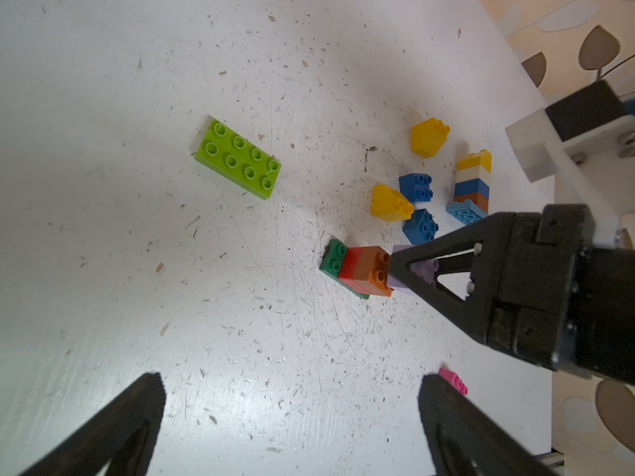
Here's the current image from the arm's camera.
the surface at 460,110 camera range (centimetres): 43.5
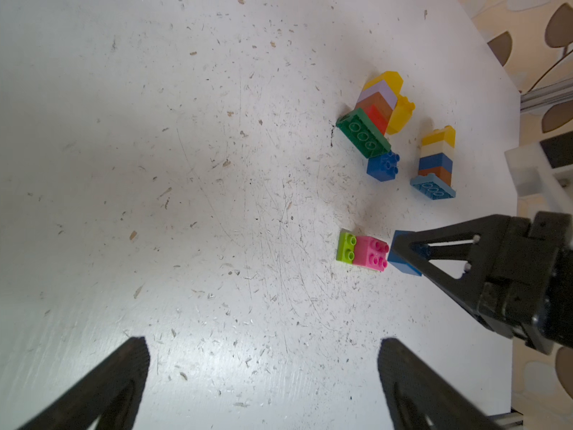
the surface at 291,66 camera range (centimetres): 25.9
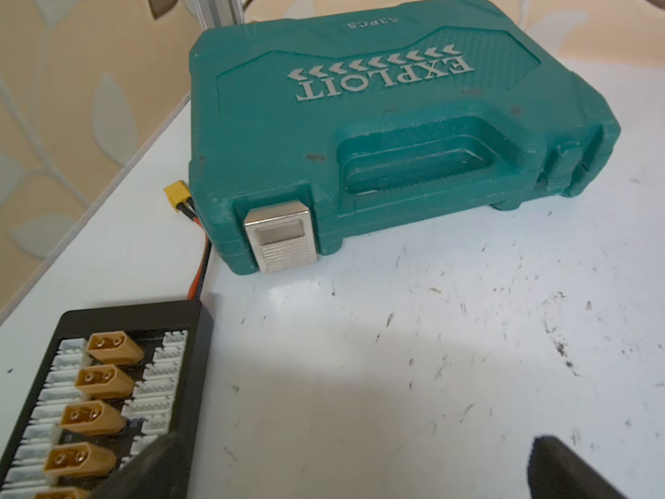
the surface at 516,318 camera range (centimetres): 18.3
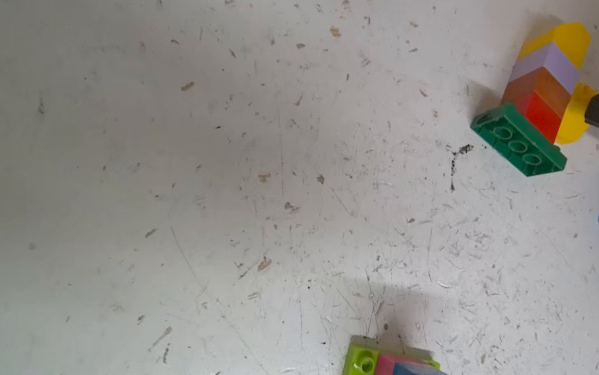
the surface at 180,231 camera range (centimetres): 19.4
